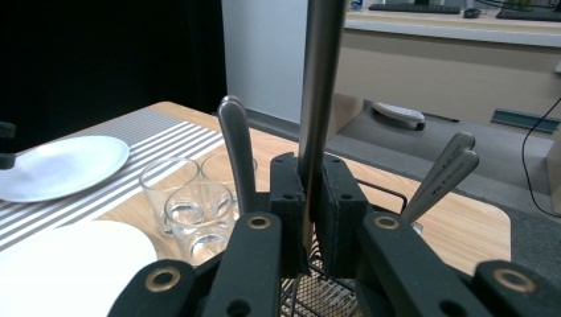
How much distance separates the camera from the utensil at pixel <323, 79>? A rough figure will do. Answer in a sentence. I'd estimate 0.07 meters.
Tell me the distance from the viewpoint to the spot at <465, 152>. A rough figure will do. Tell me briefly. Close to 0.18 meters.
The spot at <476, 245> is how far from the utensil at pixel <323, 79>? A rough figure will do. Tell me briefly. About 0.41 meters, straight-line.
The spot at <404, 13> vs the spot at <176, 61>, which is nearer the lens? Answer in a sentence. It looks like the spot at <404, 13> is nearer.
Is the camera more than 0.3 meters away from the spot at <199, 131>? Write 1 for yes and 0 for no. 1
